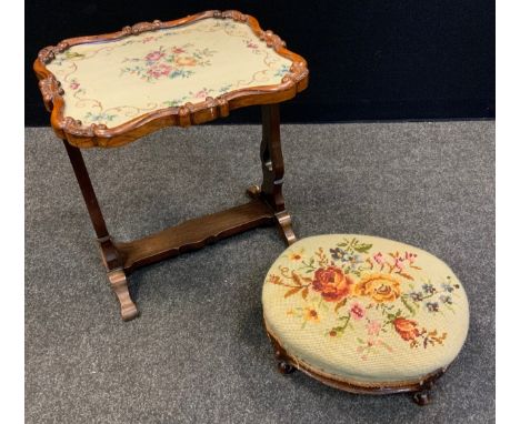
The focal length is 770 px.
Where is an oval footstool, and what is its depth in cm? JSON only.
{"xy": [365, 314], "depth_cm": 160.0}
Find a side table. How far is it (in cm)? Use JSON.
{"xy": [169, 97], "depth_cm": 163.7}
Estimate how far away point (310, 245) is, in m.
1.768
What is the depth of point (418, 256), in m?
1.721
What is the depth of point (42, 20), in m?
2.371
